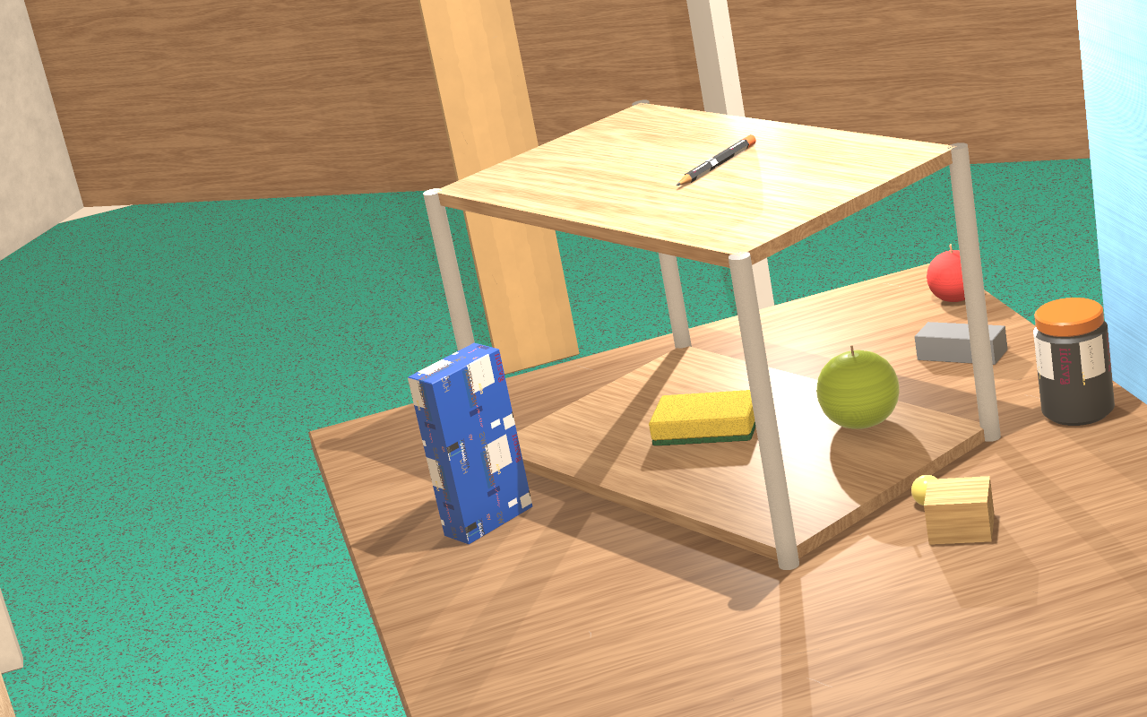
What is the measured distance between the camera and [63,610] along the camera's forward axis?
396.6 cm

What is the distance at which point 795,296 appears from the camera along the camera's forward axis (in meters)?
4.757

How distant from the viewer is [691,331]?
2.418 m

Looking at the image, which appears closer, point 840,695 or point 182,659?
point 840,695

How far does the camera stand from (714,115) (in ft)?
7.042

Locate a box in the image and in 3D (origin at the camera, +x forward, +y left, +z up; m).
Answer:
(470, 442), at (1.999, 0.099, -0.081)

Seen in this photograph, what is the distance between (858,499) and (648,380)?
40.5 cm

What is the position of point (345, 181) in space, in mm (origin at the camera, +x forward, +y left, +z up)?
(6123, 677, 525)

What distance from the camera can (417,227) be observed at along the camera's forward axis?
5.733 m

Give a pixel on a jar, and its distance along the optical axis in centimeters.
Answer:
[1073,361], 198.3 centimeters

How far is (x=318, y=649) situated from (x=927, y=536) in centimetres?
198.2

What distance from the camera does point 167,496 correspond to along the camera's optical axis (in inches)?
172.05

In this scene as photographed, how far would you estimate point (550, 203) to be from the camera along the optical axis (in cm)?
197.8

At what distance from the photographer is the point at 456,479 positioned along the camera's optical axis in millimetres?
1994

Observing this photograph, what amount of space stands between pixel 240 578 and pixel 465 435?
6.765ft

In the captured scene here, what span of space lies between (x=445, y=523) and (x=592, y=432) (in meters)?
0.220

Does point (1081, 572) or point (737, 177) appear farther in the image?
point (737, 177)

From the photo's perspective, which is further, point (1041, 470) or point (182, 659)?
point (182, 659)

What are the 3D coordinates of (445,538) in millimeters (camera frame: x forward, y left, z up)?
(2043, 126, -178)
